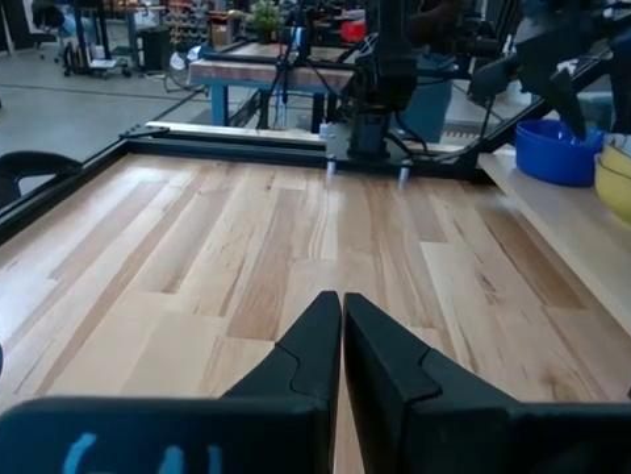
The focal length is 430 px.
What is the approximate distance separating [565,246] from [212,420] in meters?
0.414

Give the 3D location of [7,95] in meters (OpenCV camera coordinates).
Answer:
(-3.109, -1.425, 4.218)

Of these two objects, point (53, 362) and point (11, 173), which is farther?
point (11, 173)

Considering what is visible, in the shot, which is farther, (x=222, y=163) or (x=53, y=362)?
(x=222, y=163)

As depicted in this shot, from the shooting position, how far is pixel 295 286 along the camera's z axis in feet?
1.213

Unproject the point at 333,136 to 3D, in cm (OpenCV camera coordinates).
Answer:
(2.8, -16.1, 68.7)

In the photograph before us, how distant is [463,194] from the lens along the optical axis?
59.1 cm

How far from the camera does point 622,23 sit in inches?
13.85

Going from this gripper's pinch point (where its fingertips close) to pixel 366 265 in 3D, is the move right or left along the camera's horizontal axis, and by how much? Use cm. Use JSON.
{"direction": "right", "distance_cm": 4.0}

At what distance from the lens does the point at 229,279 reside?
373 mm

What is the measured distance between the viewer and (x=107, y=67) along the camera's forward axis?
469.0 centimetres

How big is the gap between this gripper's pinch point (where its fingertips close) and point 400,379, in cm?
4.5

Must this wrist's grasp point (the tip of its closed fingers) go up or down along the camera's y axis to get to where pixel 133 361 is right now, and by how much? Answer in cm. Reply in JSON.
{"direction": "down", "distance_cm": 6.3}

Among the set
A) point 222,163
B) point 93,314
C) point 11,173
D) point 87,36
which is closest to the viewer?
point 93,314

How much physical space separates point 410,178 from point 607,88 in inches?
11.19

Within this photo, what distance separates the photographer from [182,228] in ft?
1.466

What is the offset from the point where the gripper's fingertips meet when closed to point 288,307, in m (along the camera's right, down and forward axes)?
(-0.030, 0.037, 0.236)

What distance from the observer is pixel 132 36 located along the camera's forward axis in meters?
4.752

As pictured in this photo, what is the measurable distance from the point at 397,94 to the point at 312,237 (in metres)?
0.273

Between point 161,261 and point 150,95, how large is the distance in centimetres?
472.2

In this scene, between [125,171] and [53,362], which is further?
[125,171]

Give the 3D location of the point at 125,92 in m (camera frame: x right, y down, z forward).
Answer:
(-2.043, -1.547, 4.539)

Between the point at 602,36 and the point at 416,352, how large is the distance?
0.404 meters

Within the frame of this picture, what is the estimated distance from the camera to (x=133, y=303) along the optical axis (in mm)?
334

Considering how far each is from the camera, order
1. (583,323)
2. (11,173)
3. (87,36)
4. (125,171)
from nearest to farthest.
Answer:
(583,323) → (11,173) → (125,171) → (87,36)

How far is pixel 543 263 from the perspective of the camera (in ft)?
1.432

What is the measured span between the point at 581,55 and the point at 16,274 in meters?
0.517
